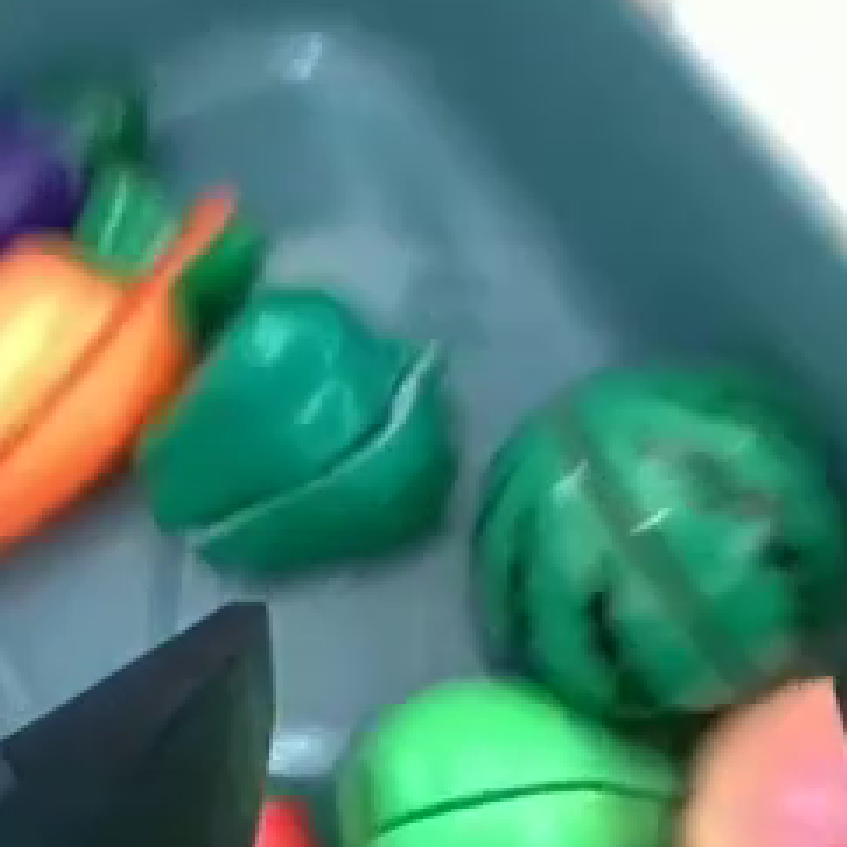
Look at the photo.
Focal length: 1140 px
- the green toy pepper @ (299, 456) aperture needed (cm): 5.2
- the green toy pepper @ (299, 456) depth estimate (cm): 19.7
